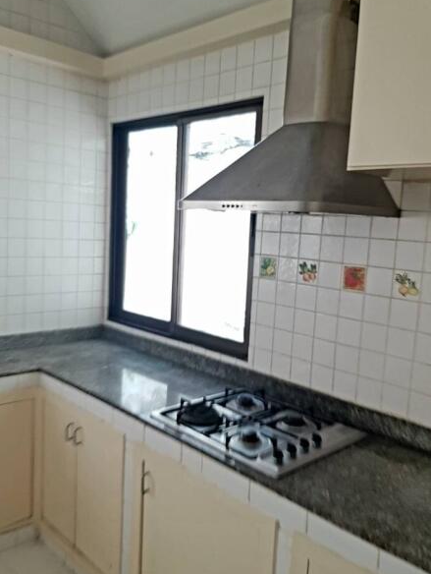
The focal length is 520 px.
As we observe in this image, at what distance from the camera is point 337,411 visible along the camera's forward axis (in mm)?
1902

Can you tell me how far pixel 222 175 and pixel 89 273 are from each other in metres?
1.47

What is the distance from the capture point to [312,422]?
1824 millimetres

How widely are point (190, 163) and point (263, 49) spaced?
650mm

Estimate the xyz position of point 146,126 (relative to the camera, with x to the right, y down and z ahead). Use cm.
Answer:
(-36, -85, 275)

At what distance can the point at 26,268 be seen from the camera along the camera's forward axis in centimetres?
266

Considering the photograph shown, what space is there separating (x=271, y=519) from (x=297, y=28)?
4.88 ft

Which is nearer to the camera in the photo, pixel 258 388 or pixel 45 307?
pixel 258 388

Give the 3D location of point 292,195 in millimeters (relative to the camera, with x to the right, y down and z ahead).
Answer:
(207, -248, 1414)

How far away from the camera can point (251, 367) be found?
2208 millimetres

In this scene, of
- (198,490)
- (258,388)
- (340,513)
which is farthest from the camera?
(258,388)

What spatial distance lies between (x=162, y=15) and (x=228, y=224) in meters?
1.01

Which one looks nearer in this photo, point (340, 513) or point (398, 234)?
point (340, 513)

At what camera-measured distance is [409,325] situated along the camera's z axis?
1.72 m

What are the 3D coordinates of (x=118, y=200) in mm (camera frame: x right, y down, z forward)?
(-555, -490, 2956)

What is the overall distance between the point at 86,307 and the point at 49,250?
15.9 inches

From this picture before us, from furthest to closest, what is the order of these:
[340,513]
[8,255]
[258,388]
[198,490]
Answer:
1. [8,255]
2. [258,388]
3. [198,490]
4. [340,513]

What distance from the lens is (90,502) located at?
6.83 feet

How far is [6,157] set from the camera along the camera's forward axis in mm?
2526

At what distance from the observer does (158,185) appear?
2.77 metres

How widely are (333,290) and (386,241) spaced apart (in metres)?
0.27

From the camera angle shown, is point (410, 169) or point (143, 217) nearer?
point (410, 169)

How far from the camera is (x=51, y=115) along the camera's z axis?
2.67 m
